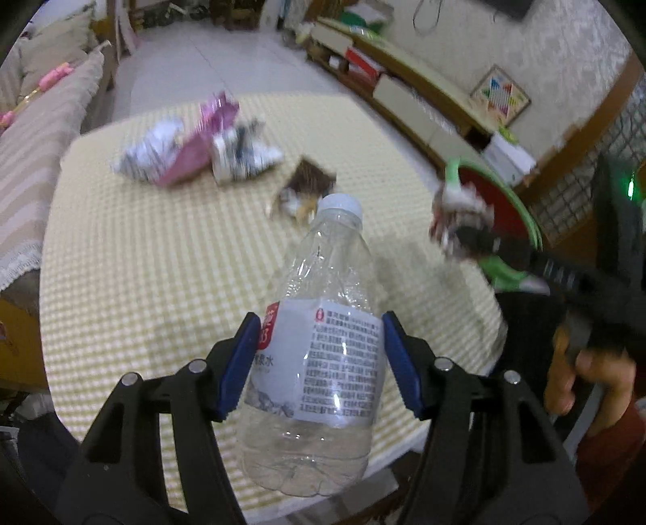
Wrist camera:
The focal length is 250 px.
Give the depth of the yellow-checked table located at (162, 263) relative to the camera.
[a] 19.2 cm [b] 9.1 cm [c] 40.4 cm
a
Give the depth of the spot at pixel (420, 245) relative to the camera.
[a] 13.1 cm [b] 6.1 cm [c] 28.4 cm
c
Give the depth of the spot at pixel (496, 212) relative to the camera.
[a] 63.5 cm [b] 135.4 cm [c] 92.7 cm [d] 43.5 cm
d
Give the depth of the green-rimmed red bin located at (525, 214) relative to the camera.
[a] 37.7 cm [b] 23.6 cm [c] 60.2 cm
a
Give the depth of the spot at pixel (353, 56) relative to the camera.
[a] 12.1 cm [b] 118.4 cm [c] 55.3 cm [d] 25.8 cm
b
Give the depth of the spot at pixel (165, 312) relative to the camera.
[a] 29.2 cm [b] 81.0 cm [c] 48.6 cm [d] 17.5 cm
d
